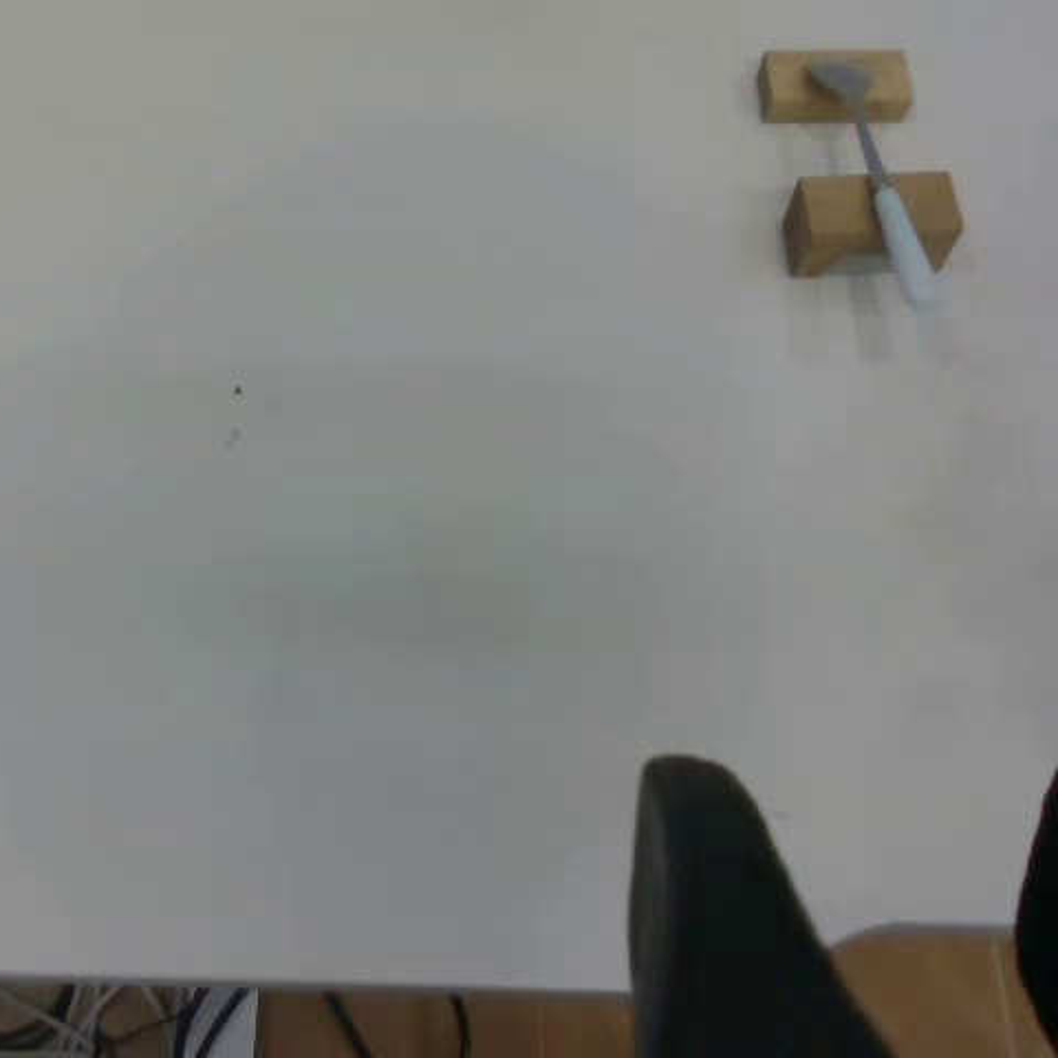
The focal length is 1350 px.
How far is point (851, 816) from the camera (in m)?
0.47
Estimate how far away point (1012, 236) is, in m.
0.58
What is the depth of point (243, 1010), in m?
1.15
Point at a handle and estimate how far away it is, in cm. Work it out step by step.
Location: (904, 243)
Opposite edges: (879, 192), (928, 303)
Size in pixels = sqrt((928 - 879)**2 + (303 - 192)**2) = 121 px
Real size ~ 5.1 cm
Depth = focal length * real size / size in pixels = 1350 * 5.1 / 121 = 56.9 cm
